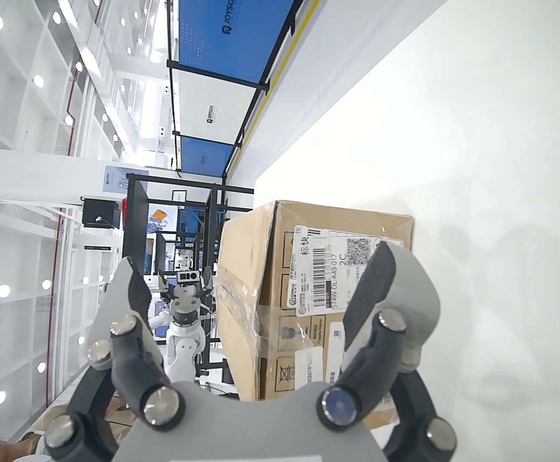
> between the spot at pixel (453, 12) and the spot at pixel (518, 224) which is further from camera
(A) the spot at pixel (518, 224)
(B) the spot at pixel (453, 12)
B
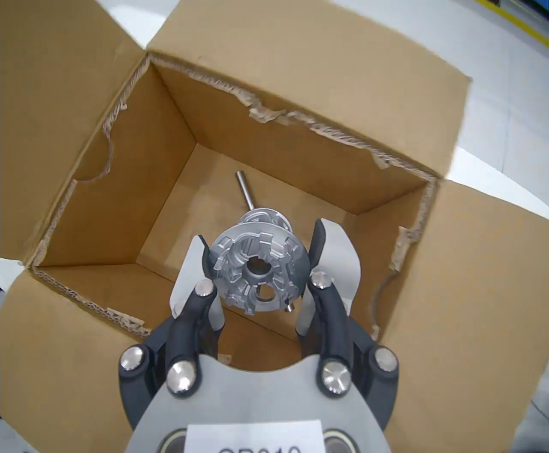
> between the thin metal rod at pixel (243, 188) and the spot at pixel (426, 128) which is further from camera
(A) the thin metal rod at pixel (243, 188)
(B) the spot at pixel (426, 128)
A
